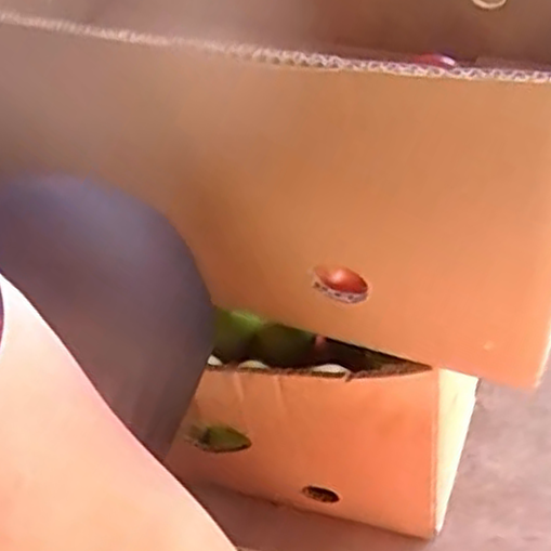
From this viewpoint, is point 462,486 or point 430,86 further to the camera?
point 462,486

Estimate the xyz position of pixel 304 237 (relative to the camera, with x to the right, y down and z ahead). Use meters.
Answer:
(0.016, -0.020, 0.416)

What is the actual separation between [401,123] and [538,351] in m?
0.156

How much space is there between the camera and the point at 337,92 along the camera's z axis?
0.330m

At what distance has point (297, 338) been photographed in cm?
67.8

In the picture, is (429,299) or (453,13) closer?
(429,299)

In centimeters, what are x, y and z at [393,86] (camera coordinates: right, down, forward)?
(4.8, -7.6, 31.6)

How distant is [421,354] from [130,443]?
229 mm

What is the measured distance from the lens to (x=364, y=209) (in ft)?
1.260

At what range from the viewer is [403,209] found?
14.69 inches

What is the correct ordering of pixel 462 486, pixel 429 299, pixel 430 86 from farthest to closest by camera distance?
pixel 462 486
pixel 429 299
pixel 430 86

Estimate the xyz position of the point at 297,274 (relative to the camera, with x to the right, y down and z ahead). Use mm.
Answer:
(13, -1, 440)

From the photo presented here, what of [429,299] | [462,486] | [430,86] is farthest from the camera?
[462,486]

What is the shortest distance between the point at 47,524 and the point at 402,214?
219 mm

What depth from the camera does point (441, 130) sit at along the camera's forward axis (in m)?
0.325

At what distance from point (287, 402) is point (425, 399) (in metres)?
0.086

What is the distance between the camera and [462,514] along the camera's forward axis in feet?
2.088

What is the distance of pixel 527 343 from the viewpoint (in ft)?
1.337

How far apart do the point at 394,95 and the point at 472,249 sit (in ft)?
0.305

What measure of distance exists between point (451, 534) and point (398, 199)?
36.4 centimetres

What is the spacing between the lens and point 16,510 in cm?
22.3

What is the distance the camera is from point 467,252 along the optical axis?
37.6 cm
